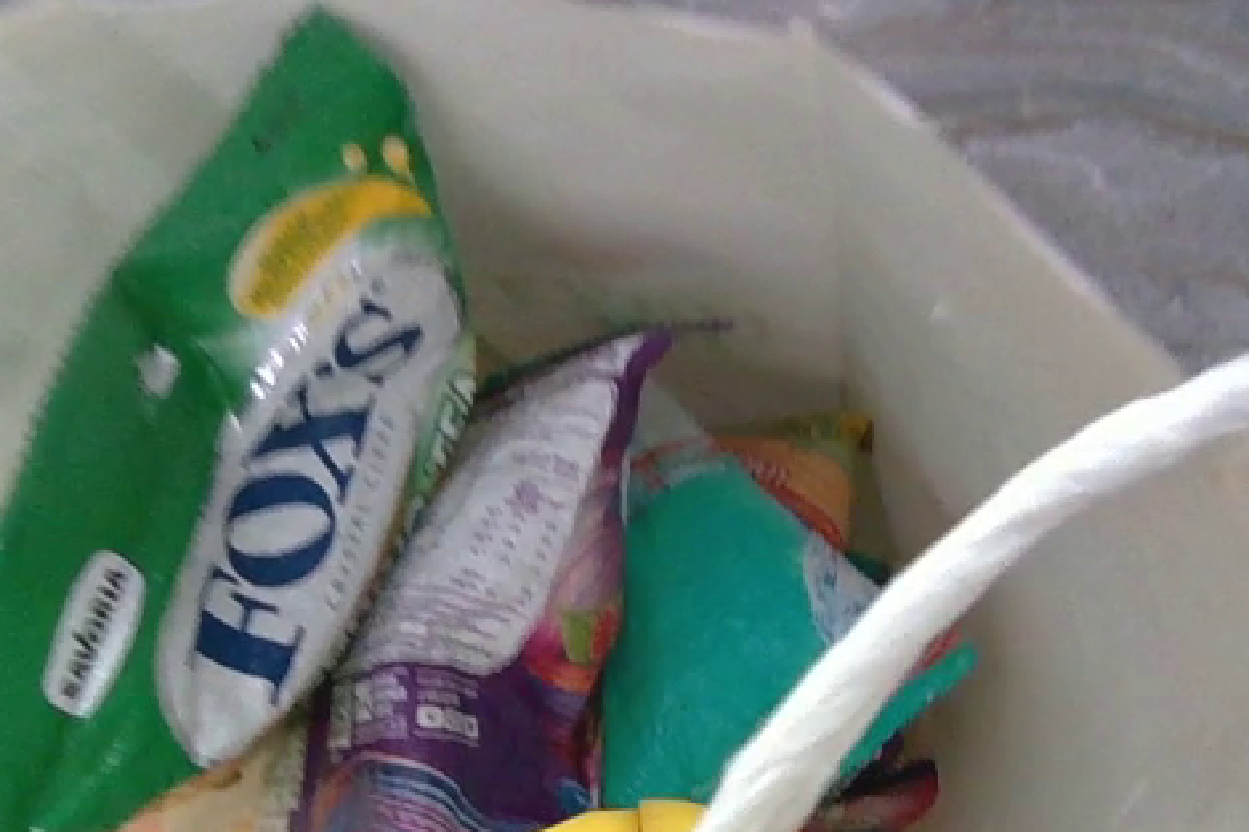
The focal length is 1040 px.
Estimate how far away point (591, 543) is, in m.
0.20
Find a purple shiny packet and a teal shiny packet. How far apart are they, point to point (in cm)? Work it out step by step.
Purple shiny packet: at (482, 623), depth ≈ 18.6 cm
Teal shiny packet: at (708, 623), depth ≈ 21.3 cm
Difference across the image ≈ 4.3 cm
Depth difference = 21.3 - 18.6 = 2.7 cm
Straight-line distance = sqrt(difference across the image^2 + depth difference^2) = sqrt(4.3^2 + 2.7^2) = 5.1 cm
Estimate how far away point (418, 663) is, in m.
0.18
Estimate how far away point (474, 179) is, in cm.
18.9
